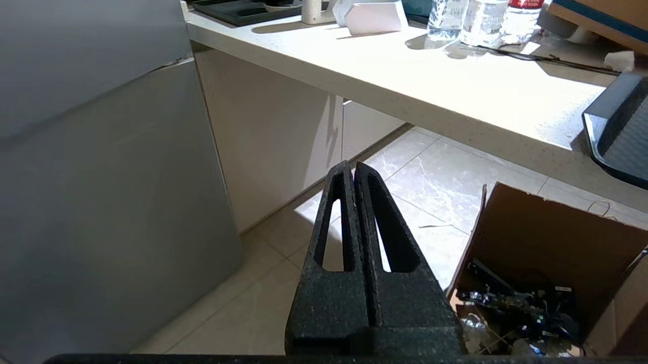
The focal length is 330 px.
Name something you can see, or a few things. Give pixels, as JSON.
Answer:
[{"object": "worktop", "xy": [405, 75]}]

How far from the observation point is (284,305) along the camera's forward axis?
3.388ft

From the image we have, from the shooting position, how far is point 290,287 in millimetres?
1081

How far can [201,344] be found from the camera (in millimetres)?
945

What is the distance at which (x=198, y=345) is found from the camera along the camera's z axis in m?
0.94
